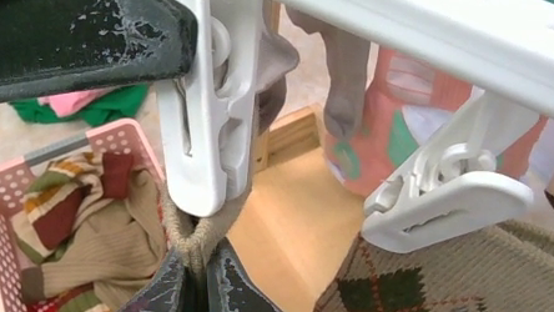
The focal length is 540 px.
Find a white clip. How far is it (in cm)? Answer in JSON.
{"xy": [446, 195], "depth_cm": 11.8}
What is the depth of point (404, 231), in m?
0.14
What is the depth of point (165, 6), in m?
0.10
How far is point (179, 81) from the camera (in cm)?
11.2
